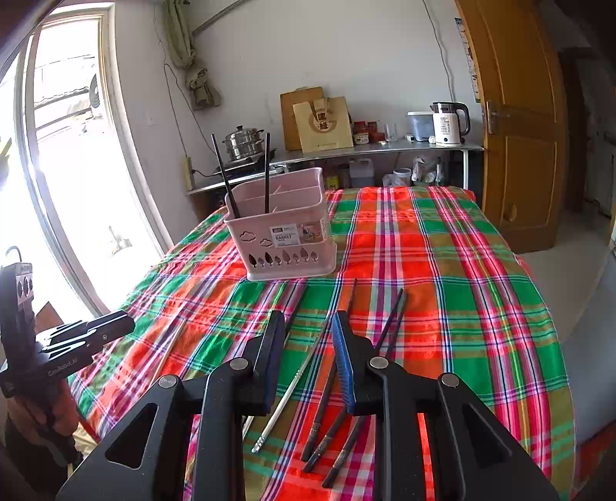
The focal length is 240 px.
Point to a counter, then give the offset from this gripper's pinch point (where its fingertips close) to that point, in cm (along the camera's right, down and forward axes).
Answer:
(385, 148), offset (41.5, -61.2, 97.0)

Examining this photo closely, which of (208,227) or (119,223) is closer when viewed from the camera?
(208,227)

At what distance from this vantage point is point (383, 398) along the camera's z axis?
60mm

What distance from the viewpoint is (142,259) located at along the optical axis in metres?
2.344

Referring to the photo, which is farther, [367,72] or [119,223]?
[119,223]

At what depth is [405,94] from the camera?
1186 mm

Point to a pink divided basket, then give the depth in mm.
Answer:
(285, 235), 329 mm

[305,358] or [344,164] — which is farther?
[344,164]

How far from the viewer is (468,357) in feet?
0.598

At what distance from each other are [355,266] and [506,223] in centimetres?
140.2

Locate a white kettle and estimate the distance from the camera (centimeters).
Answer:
(448, 123), 87.7 centimeters

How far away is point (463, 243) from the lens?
1.090ft

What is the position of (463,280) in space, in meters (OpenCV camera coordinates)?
(0.211, 0.029, 0.266)

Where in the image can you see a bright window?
(69,153)

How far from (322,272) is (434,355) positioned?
0.664ft

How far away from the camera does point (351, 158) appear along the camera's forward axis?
1.433m

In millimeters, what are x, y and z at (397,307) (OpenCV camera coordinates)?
(109, 59, 265)

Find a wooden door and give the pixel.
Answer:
(519, 135)

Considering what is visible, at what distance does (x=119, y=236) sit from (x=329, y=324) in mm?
4097

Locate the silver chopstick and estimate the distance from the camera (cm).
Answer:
(278, 408), 19.3 cm

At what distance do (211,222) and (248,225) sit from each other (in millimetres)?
403

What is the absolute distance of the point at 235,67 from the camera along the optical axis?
4.285 ft

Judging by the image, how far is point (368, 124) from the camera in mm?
1353
